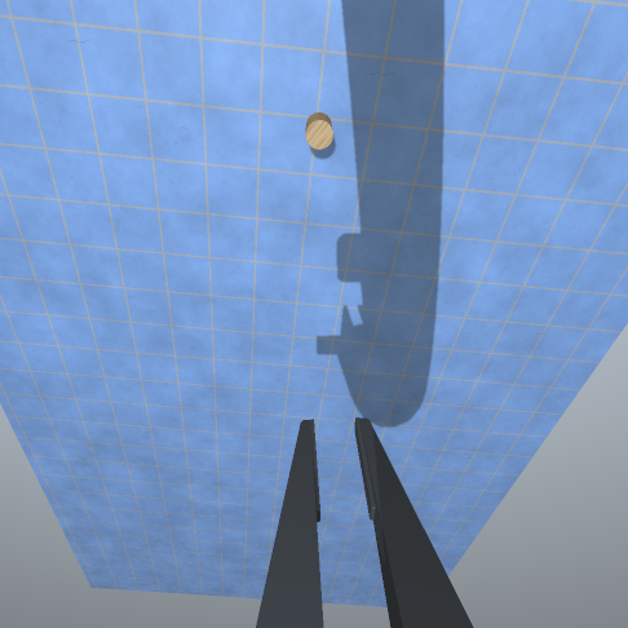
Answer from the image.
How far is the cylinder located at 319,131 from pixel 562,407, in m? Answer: 0.509
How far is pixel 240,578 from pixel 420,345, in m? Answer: 0.750
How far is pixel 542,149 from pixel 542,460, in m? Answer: 1.671
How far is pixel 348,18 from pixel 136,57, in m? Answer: 0.176
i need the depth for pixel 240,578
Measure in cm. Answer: 92.1
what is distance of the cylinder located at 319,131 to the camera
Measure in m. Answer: 0.335
